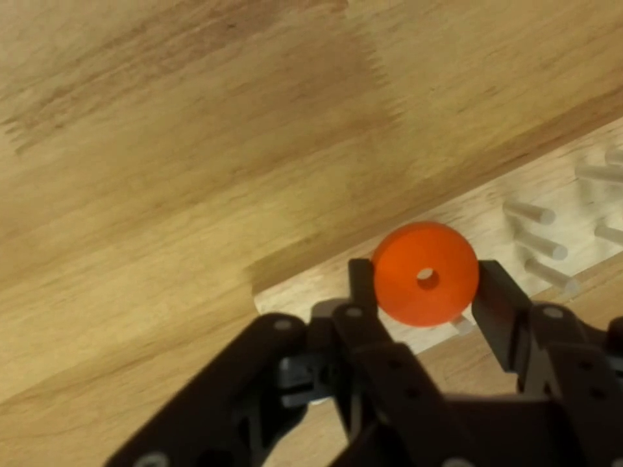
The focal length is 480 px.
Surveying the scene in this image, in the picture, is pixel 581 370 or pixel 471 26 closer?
pixel 581 370

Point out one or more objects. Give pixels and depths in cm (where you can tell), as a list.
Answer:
- orange ring (399, 281)
- platform (478, 210): 18.9 cm

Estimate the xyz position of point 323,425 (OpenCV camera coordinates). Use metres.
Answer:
(0.006, 0.086, 0.213)

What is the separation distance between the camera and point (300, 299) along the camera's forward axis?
0.19 metres

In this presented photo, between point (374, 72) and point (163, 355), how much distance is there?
14.1 centimetres

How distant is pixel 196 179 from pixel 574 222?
154mm

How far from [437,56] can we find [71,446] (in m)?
0.22

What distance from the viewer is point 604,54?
0.624ft

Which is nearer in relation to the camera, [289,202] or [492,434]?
[492,434]

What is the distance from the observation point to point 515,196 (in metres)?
0.19

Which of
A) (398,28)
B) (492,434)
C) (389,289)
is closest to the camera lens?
(492,434)

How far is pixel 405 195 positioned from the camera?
0.635 feet

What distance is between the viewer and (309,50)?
7.02 inches

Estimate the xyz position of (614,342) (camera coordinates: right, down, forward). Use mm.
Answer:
(75, 27, 113)

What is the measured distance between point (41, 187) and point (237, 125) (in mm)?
74

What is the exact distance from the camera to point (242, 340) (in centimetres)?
11.3

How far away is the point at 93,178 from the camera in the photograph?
180 millimetres

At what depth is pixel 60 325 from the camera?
19.1 centimetres
